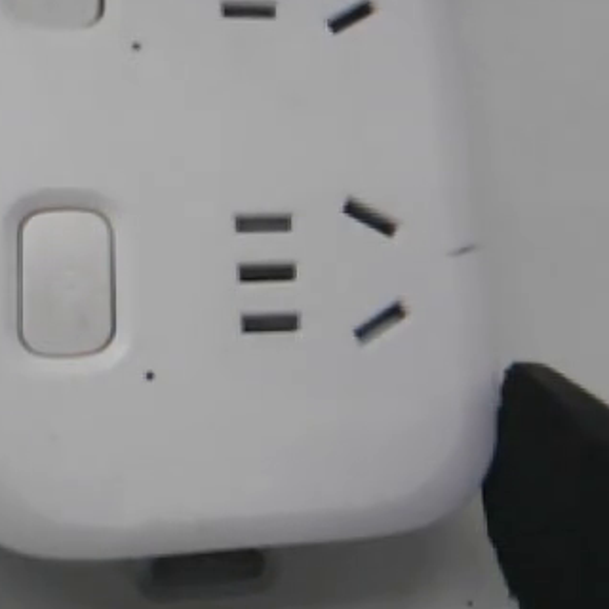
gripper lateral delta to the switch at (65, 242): 19 mm to the left
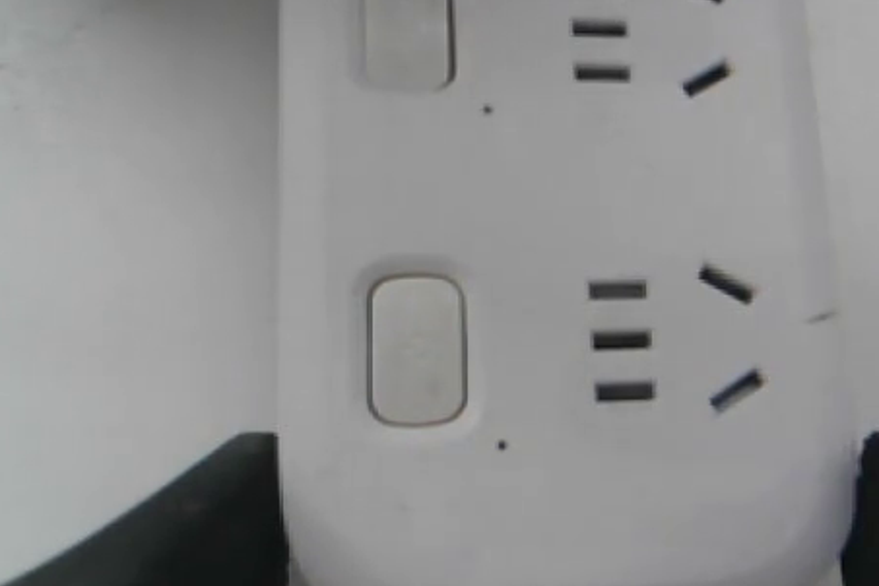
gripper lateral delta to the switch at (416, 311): 19 mm to the left
